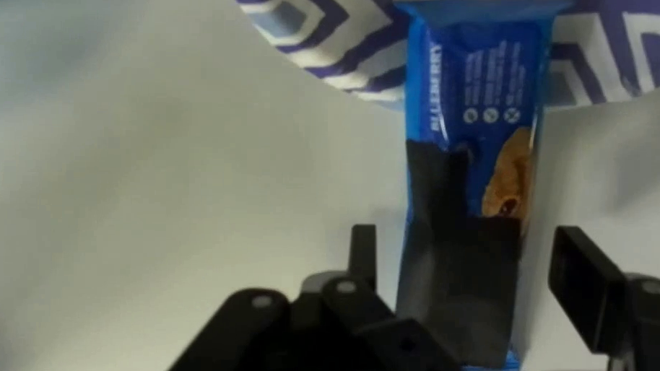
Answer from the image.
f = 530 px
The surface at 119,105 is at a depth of 175 millimetres.
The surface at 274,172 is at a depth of 178 millimetres.
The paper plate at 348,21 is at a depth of 147 millimetres.
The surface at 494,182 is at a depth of 146 millimetres.
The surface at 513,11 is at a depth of 136 millimetres.
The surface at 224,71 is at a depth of 172 millimetres.
